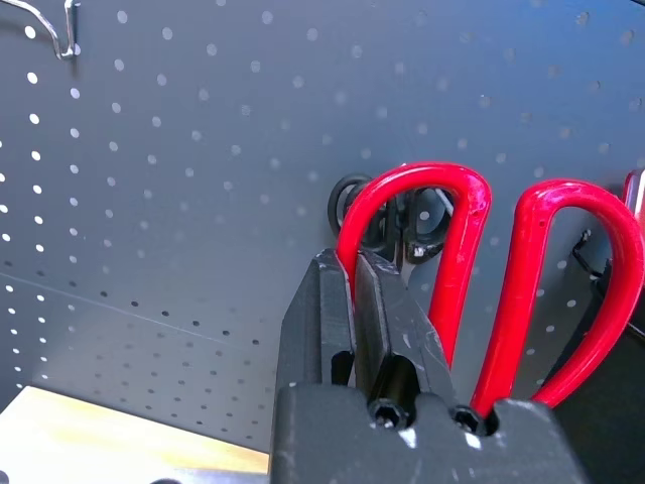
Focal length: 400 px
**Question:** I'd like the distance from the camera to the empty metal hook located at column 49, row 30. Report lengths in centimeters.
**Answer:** approx. 21.3 cm

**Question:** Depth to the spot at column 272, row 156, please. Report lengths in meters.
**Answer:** approx. 0.235 m

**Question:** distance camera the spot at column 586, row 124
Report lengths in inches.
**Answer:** approx. 8.2 in

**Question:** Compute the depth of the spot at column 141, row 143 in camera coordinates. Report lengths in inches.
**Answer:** approx. 9.5 in

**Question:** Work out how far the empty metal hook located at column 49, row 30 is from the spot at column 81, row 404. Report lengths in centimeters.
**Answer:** approx. 32.4 cm

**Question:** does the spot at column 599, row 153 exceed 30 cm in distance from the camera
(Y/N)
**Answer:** N

